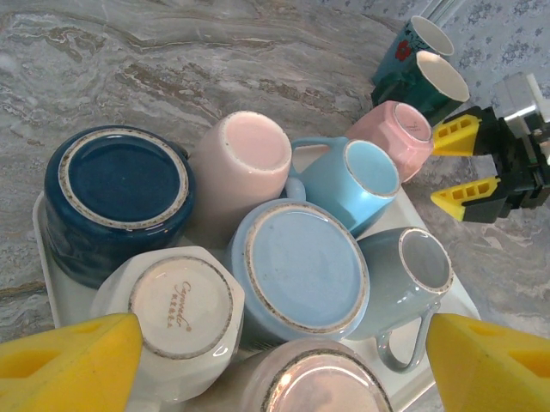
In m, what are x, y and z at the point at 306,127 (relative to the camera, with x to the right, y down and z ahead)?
(0.034, -0.100, 0.428)

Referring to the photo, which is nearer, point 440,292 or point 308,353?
point 308,353

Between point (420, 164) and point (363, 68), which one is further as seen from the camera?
point (363, 68)

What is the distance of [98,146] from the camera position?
0.198 m

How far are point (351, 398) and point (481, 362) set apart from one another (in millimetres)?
105

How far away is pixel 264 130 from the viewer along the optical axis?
23.9 cm

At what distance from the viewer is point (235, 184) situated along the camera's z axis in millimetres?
227

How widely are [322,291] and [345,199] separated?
0.077 metres

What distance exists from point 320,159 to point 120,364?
230mm

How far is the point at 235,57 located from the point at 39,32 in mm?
209

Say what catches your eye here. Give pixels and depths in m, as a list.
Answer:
- navy mug (116, 184): 0.193 m
- white mug (176, 305): 0.150 m
- pale mug (249, 158): 0.221 m
- large blue mug (296, 265): 0.218 m

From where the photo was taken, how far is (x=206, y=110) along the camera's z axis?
0.370 m

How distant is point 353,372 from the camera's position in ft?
0.535

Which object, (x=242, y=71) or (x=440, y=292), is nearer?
(x=440, y=292)

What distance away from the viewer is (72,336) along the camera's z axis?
0.244 ft

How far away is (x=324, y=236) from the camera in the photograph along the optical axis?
0.786 ft

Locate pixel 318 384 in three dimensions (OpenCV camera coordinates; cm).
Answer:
(1.8, 8.2, 15.3)

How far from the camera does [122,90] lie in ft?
1.100
